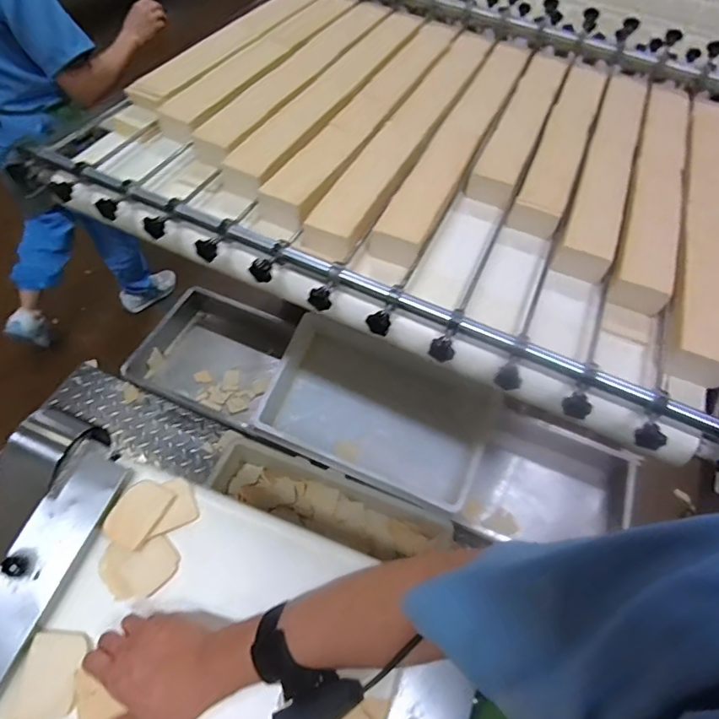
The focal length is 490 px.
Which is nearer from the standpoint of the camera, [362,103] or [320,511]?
[362,103]

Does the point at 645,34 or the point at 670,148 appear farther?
the point at 645,34

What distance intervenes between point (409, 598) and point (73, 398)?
158.9 cm

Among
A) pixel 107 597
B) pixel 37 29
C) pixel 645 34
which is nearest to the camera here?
pixel 107 597

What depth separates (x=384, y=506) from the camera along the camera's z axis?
139.1cm

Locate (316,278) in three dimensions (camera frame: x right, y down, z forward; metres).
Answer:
(-0.065, -0.121, 0.743)

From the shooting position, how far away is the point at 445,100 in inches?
38.74

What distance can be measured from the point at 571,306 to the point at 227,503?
577mm

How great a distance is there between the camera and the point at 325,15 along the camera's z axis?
120.1cm

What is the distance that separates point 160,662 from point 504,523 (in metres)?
1.275

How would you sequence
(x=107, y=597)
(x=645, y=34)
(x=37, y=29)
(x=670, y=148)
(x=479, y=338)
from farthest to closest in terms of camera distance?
1. (x=645, y=34)
2. (x=37, y=29)
3. (x=670, y=148)
4. (x=479, y=338)
5. (x=107, y=597)

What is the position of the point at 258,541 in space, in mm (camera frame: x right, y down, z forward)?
(-121, 218, 592)

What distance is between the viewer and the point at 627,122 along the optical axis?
3.164 ft

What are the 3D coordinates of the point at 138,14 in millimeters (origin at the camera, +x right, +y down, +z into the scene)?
(-570, -890, 1277)

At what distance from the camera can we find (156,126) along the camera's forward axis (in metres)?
0.928

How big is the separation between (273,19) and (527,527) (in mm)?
1545

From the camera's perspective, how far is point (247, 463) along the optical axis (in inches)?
58.46

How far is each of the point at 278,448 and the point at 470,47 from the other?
1129 mm

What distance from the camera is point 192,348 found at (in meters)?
1.784

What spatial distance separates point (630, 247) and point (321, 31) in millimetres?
858

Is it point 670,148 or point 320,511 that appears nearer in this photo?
point 670,148

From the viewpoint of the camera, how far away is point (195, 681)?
16.84 inches

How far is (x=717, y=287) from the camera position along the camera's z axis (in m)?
0.745
